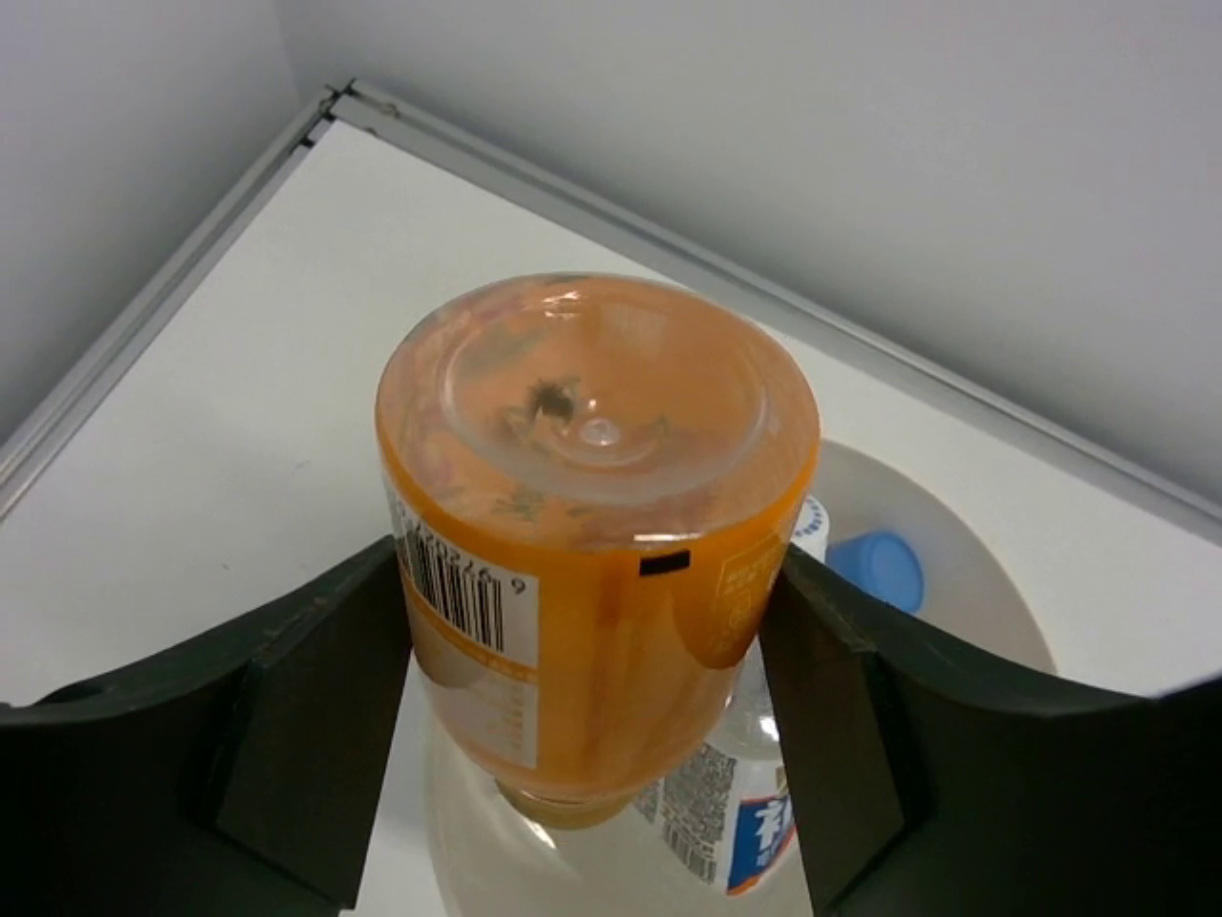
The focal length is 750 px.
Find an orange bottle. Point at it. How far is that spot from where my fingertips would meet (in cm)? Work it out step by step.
Where the fingertips would meet: pixel (584, 552), depth ≈ 14.9 cm
Orange bottle: pixel (600, 440), depth ≈ 10.3 cm
Ahead = object depth − fingertip depth = 10.3 − 14.9 = -4.6 cm
Right of the fingertips ≈ 0.4 cm
Down from the fingertips ≈ -2.1 cm
Distance = √(ahead² + right² + down²) = √((-4.6)² + 0.4² + (-2.1)²) = 5.1 cm
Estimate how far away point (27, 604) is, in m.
0.409
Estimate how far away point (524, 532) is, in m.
0.087
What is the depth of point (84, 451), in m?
0.442
